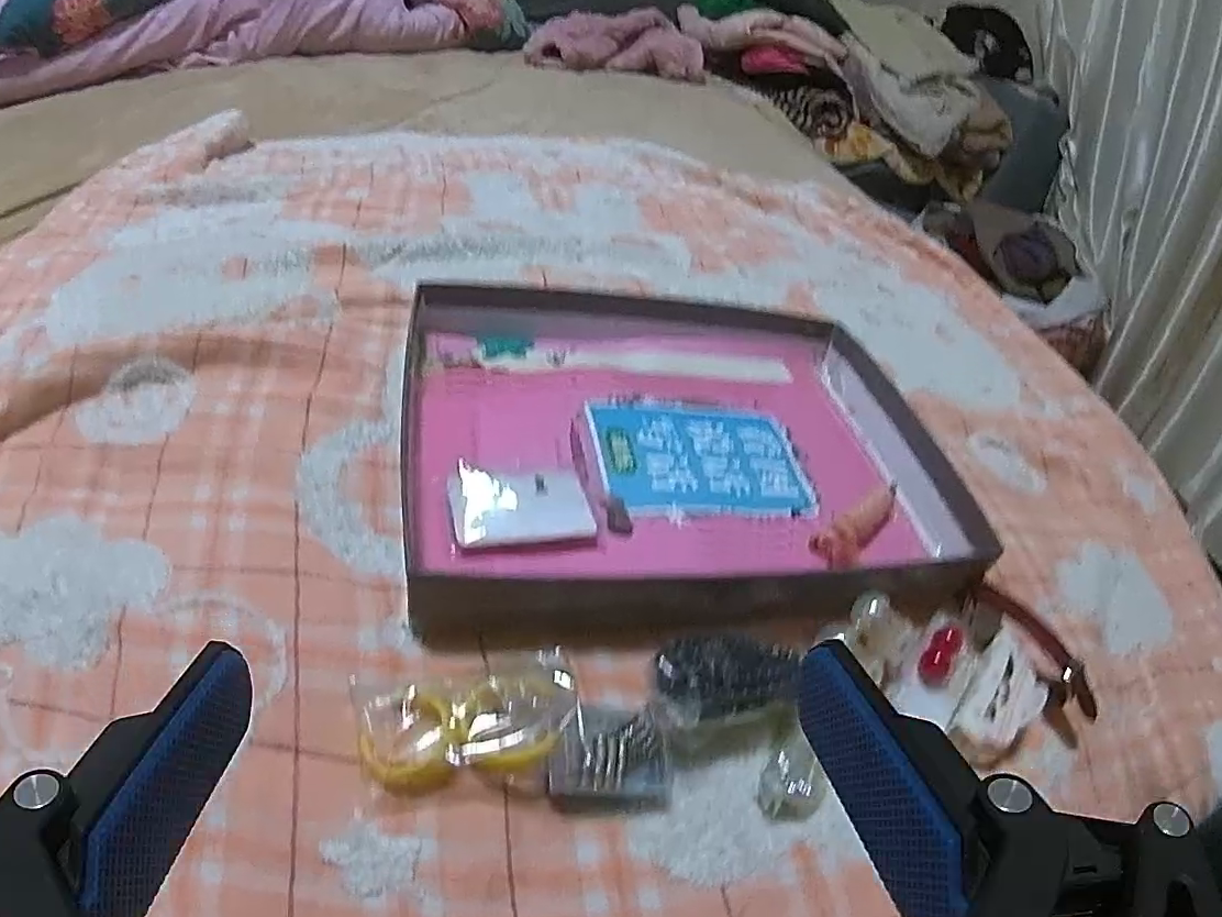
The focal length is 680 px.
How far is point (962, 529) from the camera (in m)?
0.320
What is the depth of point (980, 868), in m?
0.055
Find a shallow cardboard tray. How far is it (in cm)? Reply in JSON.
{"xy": [698, 586], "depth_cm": 25.9}
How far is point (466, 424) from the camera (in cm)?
36.1
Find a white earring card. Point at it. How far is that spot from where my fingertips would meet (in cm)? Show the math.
Where the fingertips would meet: at (518, 642), depth ≈ 13.1 cm
White earring card: at (522, 506), depth ≈ 30.9 cm
Forward = object depth − fingertip depth = 30.9 − 13.1 = 17.8 cm
Right of the fingertips ≈ 0.2 cm
Down from the fingertips ≈ -1.6 cm
Distance = √(forward² + right² + down²) = √(17.8² + 0.2² + (-1.6)²) = 17.9 cm
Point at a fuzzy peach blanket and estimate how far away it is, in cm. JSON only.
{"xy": [82, 449], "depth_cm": 31.4}
